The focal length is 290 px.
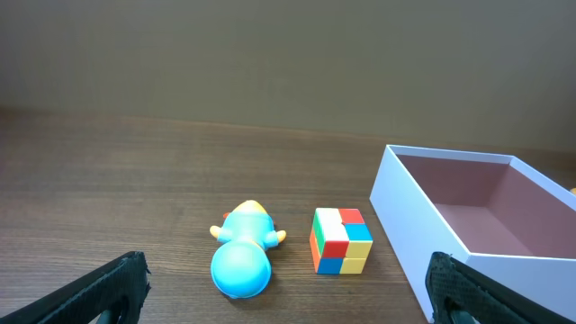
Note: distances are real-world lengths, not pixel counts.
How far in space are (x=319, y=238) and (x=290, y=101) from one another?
0.37 m

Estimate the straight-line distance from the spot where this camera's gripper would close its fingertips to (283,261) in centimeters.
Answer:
22.9

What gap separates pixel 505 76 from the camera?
59.7 centimetres

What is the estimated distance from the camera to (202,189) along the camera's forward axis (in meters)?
0.41

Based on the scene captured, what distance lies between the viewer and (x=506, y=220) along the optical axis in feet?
1.34

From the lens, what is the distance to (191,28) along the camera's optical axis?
0.52 m

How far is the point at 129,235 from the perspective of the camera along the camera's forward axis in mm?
319

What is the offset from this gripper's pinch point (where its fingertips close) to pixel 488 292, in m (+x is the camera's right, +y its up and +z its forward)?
(0.047, 0.004, -0.028)

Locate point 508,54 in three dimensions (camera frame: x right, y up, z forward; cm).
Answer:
(43.7, 21.6, 57.4)

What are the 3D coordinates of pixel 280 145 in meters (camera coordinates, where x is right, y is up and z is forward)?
(-0.016, 0.033, 0.552)

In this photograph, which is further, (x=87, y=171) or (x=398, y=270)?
(x=87, y=171)

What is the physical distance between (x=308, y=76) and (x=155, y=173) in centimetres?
33.4

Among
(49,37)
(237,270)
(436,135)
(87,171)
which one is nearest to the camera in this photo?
(237,270)

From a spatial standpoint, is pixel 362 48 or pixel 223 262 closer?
pixel 223 262

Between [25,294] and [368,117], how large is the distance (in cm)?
58.9

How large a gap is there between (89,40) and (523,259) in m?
0.69

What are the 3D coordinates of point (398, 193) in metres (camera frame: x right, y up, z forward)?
(0.128, -0.036, 0.342)

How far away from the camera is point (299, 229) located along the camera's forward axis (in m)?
0.36

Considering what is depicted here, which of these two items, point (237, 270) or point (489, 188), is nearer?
point (237, 270)

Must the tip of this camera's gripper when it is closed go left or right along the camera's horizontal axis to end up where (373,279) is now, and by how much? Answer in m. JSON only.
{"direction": "right", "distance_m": 0.090}

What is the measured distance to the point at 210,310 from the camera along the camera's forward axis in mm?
256

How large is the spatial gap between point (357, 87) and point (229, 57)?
0.851 ft

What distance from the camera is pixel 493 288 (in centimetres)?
6.8

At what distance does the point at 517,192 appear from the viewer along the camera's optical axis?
1.278ft

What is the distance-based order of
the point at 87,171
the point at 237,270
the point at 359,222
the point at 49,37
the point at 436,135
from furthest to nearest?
the point at 436,135 → the point at 49,37 → the point at 87,171 → the point at 359,222 → the point at 237,270

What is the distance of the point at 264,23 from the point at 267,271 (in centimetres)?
43.9

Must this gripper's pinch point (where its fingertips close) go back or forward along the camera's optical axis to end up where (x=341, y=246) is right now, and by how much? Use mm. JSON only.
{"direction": "forward", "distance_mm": 186}
